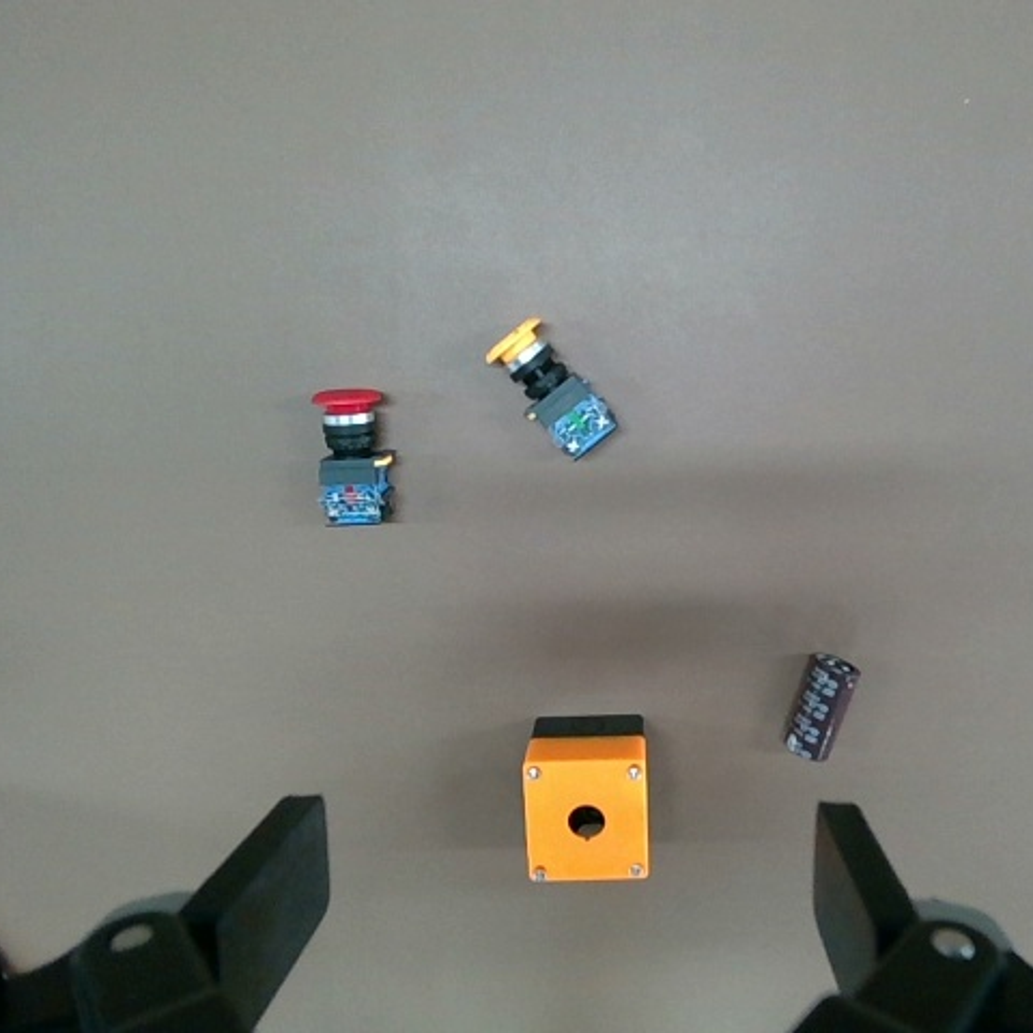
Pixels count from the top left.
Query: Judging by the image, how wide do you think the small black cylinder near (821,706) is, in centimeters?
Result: 3.2 cm
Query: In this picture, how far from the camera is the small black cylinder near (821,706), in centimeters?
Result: 51.6 cm
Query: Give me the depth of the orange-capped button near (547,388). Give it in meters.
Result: 0.477 m
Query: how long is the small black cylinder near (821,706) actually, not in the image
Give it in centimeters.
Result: 6.7 cm
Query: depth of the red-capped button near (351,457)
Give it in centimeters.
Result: 49.1 cm
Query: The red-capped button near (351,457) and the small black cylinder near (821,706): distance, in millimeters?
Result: 322 mm
